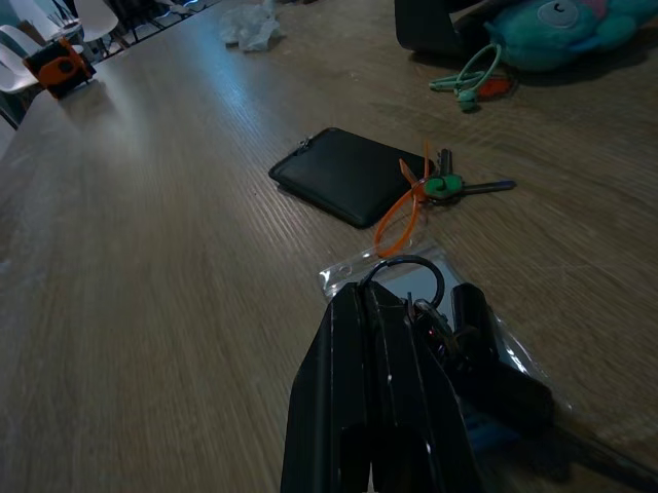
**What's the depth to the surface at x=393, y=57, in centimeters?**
I'd estimate 38.1cm.

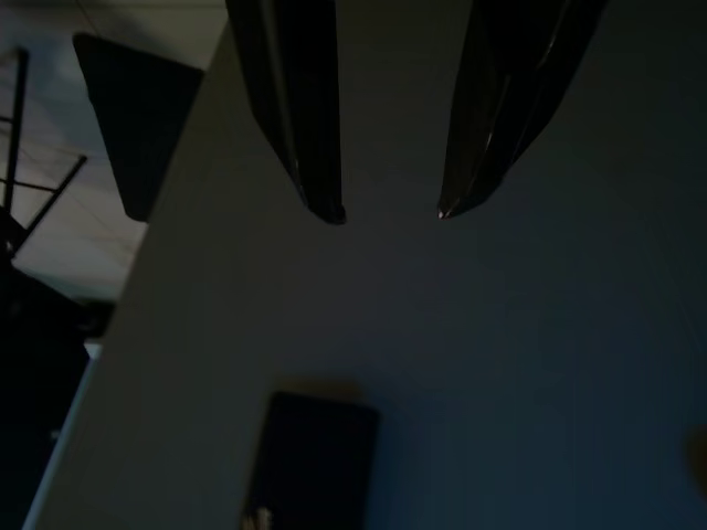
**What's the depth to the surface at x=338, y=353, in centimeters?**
I'd estimate 25.3cm.

